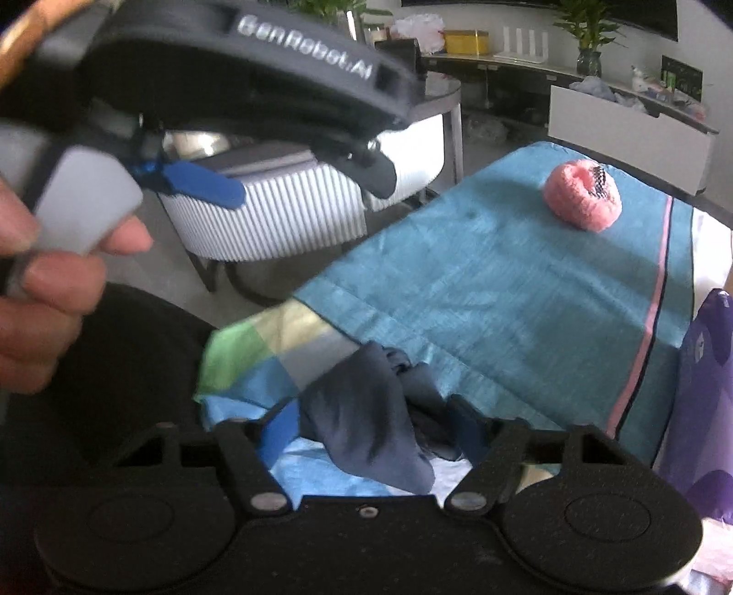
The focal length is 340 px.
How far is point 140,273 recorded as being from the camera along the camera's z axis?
1049mm

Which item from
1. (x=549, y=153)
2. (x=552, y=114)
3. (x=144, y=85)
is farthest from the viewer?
(x=552, y=114)

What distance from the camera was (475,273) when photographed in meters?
0.255

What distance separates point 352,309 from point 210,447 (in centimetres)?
17.5

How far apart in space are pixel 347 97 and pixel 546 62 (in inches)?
65.20

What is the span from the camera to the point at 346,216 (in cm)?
53.7

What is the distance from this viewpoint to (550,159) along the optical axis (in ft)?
1.295

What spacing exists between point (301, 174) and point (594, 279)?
40.5cm

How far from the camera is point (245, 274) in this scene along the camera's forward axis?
0.896 meters

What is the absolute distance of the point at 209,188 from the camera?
0.551ft

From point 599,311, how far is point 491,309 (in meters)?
0.088

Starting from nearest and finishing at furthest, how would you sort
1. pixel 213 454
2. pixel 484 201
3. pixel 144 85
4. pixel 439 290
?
pixel 144 85
pixel 213 454
pixel 439 290
pixel 484 201

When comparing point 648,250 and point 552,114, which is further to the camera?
point 552,114

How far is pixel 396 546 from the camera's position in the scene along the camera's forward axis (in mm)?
46

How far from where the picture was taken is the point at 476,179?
36.7cm

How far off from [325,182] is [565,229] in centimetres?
34.6

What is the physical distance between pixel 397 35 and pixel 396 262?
1577mm

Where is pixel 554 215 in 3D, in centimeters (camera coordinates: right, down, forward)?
(18.9, -10.8, 29.9)

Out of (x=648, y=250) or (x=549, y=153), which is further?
(x=549, y=153)

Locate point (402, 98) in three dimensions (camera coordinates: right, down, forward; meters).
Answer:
(0.008, -0.055, 0.071)

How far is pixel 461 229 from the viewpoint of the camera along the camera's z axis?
29.7 centimetres

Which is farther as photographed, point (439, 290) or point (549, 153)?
point (549, 153)

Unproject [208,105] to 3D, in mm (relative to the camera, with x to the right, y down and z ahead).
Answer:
(-40, -54, 66)
